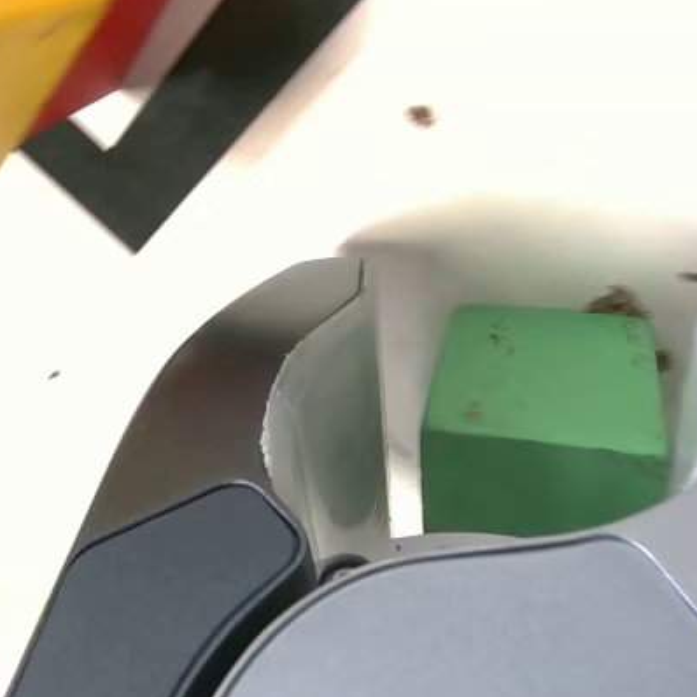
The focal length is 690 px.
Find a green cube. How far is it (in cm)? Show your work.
Pixel: (543, 431)
Edges: (424, 421), (662, 421)
Apparent size = 662 - 424 = 238 px
True size ≈ 3.8 cm
Distance = focal length * true size / apparent size = 690 * 3.8 / 238 = 11.0 cm
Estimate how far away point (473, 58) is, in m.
0.118
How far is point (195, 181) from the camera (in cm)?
14.4
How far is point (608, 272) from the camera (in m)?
0.133
